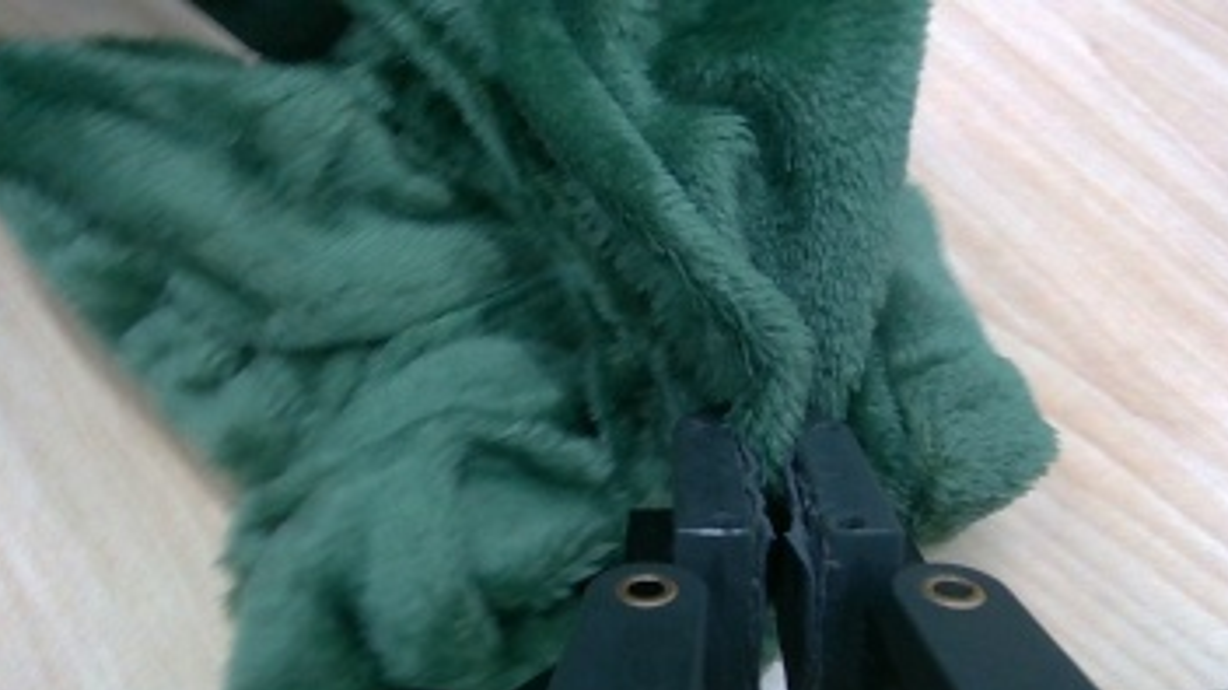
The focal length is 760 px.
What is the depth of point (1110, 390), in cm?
16.0
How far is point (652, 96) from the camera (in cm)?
11.8
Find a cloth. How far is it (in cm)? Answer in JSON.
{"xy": [512, 299], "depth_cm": 12.2}
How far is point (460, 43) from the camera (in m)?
0.13
